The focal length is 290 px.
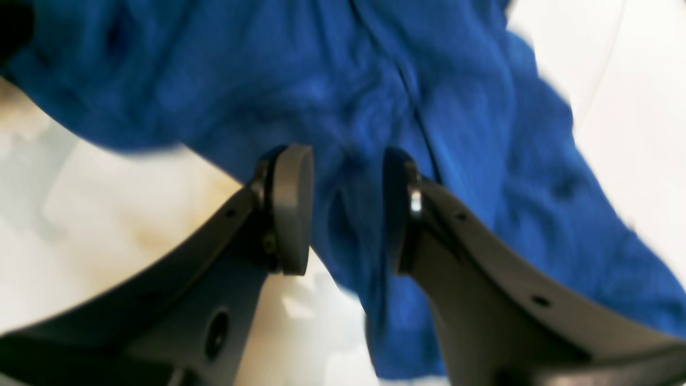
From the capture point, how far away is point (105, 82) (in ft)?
0.541

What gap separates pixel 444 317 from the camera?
7.8 cm

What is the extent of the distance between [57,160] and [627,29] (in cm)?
38.5

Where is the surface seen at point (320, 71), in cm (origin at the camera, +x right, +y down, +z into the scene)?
(-1.3, -6.9, 16.5)

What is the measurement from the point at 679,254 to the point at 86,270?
1.298 ft

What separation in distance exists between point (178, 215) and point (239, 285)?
12.9 centimetres

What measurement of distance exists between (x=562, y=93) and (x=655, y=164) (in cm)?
8.7

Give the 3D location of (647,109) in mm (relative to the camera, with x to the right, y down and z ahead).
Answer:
(211, -59, 201)

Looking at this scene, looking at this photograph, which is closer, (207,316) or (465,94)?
(207,316)

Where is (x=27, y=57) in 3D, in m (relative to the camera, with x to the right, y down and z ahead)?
(-0.179, -0.077, 0.162)

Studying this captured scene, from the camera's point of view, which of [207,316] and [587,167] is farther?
[587,167]

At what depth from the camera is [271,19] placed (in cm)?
16.9

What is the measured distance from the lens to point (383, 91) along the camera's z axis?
0.164 meters

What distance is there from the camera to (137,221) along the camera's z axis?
0.181 meters

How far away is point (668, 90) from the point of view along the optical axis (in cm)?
20.2

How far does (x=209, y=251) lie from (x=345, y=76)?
0.429 ft

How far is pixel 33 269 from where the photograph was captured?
177 mm

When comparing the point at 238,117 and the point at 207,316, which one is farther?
the point at 238,117

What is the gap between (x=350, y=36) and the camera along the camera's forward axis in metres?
0.167

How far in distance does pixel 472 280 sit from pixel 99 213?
0.212 meters

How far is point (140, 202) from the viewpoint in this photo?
18.1 cm
